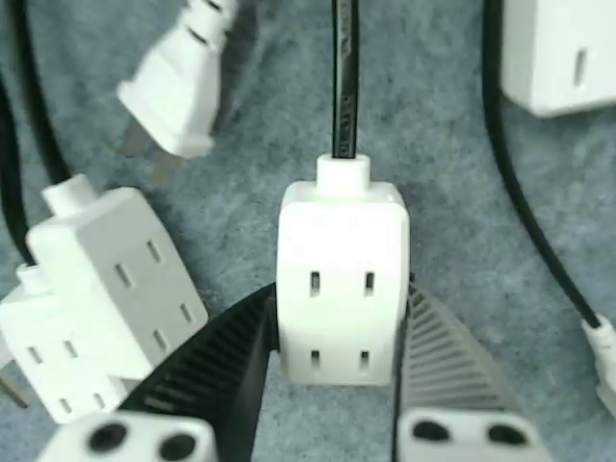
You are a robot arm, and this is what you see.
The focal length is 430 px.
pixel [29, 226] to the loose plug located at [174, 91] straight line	7.4 cm
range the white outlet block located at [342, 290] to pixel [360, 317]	0.8 cm
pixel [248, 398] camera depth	9.4 cm
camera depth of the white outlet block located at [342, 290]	10.2 cm
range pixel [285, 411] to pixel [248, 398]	8.1 cm
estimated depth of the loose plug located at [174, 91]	10.0 cm
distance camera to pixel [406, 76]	11.1 cm
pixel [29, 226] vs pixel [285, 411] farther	pixel [285, 411]
